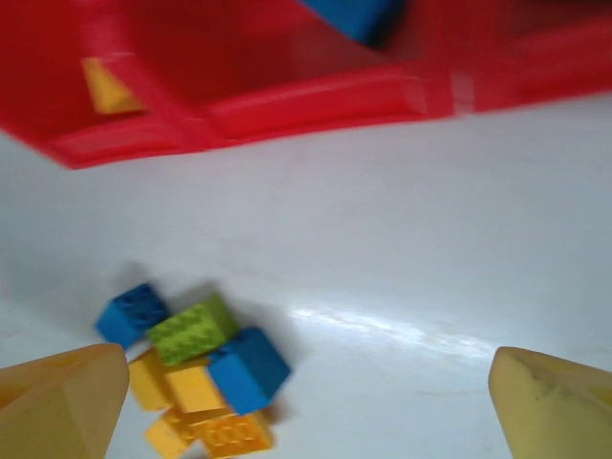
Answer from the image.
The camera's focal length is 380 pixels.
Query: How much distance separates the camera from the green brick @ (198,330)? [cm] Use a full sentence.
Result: Looking through the camera, the green brick @ (198,330) is about 24.9 cm away.
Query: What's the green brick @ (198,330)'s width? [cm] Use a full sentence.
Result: The physical width of the green brick @ (198,330) comes out to 3.1 cm.
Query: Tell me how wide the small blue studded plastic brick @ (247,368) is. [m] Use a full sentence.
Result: To grasp the small blue studded plastic brick @ (247,368), the gripper must open about 0.042 m.
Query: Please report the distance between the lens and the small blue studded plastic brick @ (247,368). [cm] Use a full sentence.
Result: Relative to the camera, the small blue studded plastic brick @ (247,368) sits at a depth of 22.3 cm.
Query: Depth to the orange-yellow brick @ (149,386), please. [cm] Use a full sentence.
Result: The camera is separated from the orange-yellow brick @ (149,386) by 27.0 cm.
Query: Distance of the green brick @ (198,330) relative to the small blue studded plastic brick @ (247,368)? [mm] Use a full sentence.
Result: A string stretched from the small blue studded plastic brick @ (247,368) to the green brick @ (198,330) would measure 47 mm.
